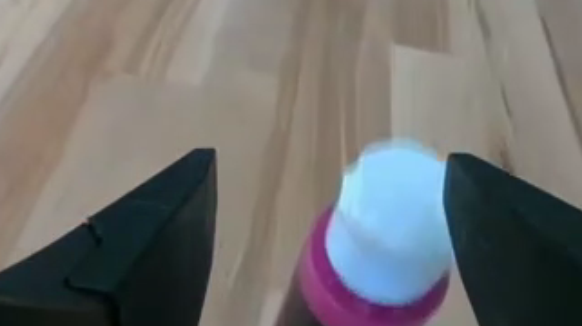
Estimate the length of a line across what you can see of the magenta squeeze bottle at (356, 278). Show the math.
Physical size ≈ 3.1 cm
Opposite edges: (303, 252), (431, 316)
Size in the image = sqrt((431 - 303)^2 + (316 - 252)^2) = 143 px
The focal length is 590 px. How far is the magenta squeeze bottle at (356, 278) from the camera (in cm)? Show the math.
Depth = focal length * physical size / size in the image = 590 * 3.1 / 143 = 12.8 cm
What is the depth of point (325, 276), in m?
0.130
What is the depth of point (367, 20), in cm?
31.5
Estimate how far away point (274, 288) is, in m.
0.204
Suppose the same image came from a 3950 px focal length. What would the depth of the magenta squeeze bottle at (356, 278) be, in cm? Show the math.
Depth = focal length * physical size / size in the image = 3950 * 3.1 / 143 = 85.6 cm
